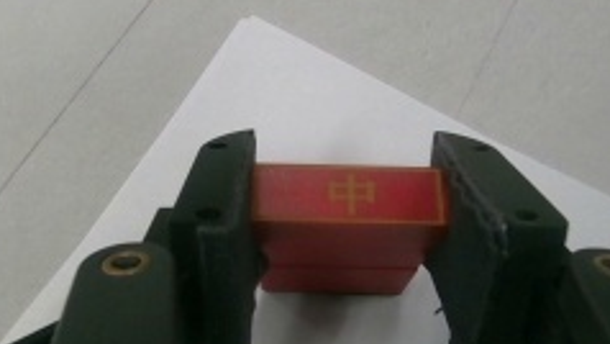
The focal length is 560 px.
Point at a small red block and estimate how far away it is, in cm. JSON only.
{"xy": [349, 227], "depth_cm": 9.1}
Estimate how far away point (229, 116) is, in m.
0.144
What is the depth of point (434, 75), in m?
0.150
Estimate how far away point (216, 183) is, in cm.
8.9
